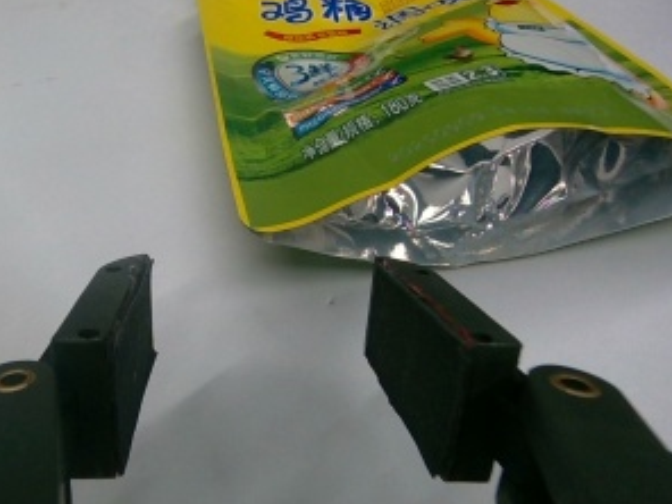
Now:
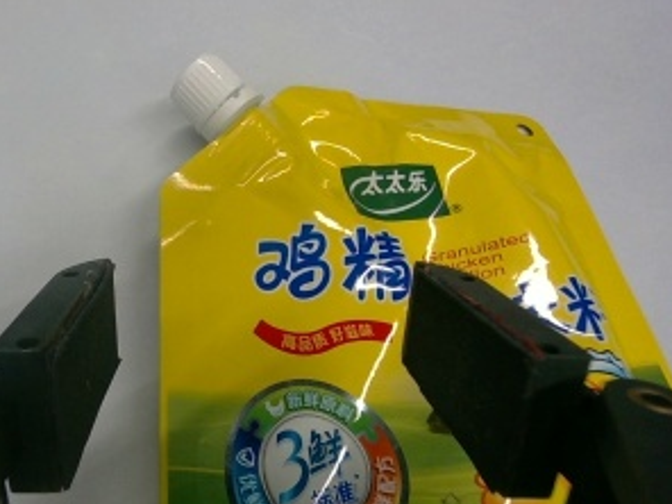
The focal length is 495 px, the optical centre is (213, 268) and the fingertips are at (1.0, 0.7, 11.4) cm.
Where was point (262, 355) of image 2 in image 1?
[270, 42]
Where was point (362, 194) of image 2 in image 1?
out of view
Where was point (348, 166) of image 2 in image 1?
out of view
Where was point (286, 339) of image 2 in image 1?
[286, 37]
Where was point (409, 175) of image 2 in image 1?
out of view
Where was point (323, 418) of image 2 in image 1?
[317, 60]
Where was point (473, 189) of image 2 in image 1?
out of view
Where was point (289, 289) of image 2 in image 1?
[285, 20]
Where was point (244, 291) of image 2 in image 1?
[254, 21]
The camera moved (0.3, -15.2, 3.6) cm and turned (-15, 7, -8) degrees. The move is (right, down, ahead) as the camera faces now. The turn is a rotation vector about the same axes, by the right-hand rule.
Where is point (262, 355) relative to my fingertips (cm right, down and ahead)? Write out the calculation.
In image 1: (270, 42)
Lens distortion: small
Corrected for the turn = (270, 42) rotated by (15, -7, 8) degrees = (260, -128)
Shift in y = -128 - 355 = -483 px
Pixels from centre = -128 - 268 = -396 px
Depth = (focal length * move down - pixels from centre * move ahead) / shift = (495 * (-15.2) - (-396) * 3.6) / (-483) = (-7524 - (-1425.6)) / (-483) = -6098.4 / (-483) = 12.6 cm
Right of the camera = (x - centre x) * depth / focal length = (262 - 213) * 12.6 / 495 = 1.2 cm
Down from the camera = (y - centre y) * depth / focal length = (355 - 268) * 12.6 / 495 = 2.2 cm
From the fingertips = (right, down, depth) - fingertips = (1.2, 2.2, 12.6) - (1.0, 0.7, 11.4) = (0.2, 1.5, 1.2) cm
Is that point where the fingertips would close? maybe
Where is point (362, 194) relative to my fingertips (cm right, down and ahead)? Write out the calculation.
In image 1: out of view, so can't triangulate
Depth by eye ≈ 14.9 cm
Right of the camera = (x - centre x) * depth / focal length = (362 - 213) * 14.9 / 495 = 4.5 cm
Down from the camera = (y - centre y) * depth / focal length = (194 - 268) * 14.9 / 495 = -2.2 cm
From the fingertips = (right, down, depth) - fingertips = (4.5, -2.2, 14.9) - (1.0, 0.7, 11.4) = (3.5, -2.9, 3.5) cm
Is that point where the fingertips would close? no
